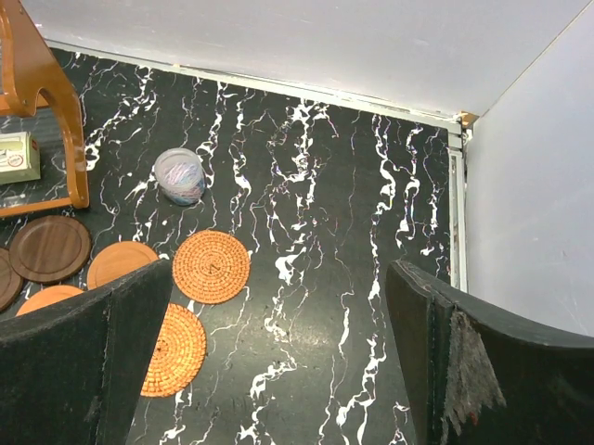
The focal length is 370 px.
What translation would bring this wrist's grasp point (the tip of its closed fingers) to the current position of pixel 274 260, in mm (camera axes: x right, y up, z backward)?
(-24, -29, -345)

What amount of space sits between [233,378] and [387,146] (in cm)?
41.2

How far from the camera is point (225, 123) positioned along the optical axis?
564 millimetres

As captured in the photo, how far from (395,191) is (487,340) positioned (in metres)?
0.504

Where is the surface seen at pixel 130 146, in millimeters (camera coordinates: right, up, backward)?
(-243, 115, -528)

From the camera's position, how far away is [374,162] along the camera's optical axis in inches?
22.56

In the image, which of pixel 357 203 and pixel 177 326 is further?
pixel 357 203

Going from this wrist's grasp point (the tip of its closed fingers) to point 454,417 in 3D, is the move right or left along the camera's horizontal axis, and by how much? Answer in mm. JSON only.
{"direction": "right", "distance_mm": 46}

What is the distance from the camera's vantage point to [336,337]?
467 millimetres

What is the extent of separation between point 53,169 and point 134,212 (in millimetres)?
130

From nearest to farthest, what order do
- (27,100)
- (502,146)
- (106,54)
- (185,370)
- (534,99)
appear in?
(27,100) → (185,370) → (534,99) → (502,146) → (106,54)

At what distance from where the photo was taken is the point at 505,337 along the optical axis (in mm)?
68

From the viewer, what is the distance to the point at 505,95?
570mm

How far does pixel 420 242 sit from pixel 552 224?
16.4cm

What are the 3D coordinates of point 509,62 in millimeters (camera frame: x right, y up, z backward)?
(308, 238, -526)

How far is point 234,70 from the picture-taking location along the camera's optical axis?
60.0 centimetres

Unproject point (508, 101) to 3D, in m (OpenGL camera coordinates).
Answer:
(0.326, 0.193, -0.560)

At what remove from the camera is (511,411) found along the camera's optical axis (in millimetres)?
67

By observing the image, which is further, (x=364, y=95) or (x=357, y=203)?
(x=364, y=95)

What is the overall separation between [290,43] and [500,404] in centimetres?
56.8

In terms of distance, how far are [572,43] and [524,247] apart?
0.261m

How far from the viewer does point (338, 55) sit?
55.5 centimetres

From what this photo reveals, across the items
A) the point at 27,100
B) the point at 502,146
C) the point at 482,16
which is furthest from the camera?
the point at 502,146

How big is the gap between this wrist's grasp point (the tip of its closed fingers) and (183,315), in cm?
33.8

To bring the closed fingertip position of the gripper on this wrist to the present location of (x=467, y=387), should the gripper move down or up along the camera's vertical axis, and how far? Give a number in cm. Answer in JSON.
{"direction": "down", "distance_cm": 2.0}

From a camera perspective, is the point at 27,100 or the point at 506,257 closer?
the point at 27,100

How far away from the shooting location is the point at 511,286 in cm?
46.1
